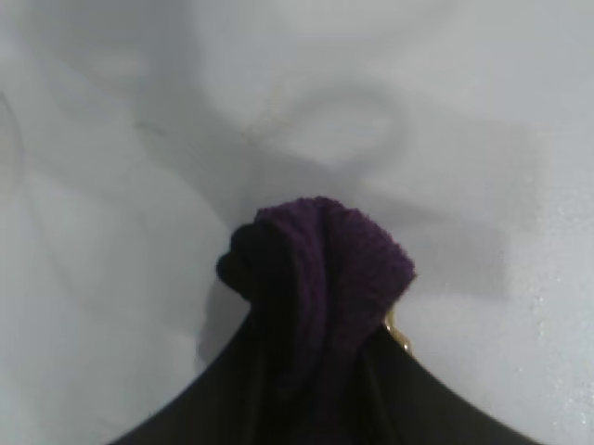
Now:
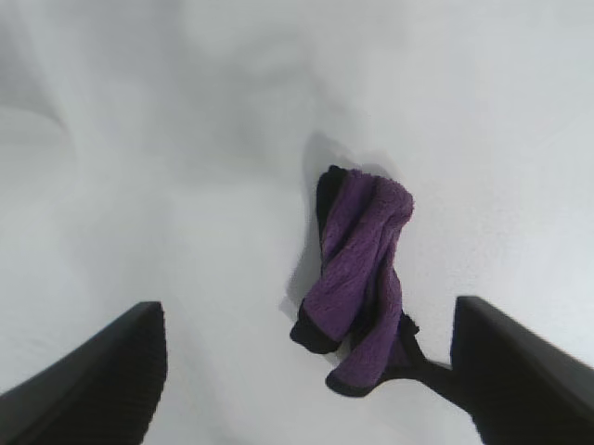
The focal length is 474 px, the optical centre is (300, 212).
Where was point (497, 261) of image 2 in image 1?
out of view
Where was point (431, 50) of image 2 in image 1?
out of view
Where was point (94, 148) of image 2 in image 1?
[65, 146]
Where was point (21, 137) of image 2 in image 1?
out of view
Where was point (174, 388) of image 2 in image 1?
out of view
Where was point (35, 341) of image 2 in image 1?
out of view
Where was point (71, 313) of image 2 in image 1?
out of view
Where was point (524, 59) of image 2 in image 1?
out of view
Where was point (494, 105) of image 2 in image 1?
out of view
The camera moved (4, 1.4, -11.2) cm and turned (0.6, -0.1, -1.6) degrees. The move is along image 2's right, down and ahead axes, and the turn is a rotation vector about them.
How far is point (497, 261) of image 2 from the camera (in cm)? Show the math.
Match in image 1: out of view, so can't triangulate
Depth ≈ 23.6 cm
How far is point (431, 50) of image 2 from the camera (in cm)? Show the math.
Match in image 1: out of view, so can't triangulate
Depth ≈ 22.8 cm
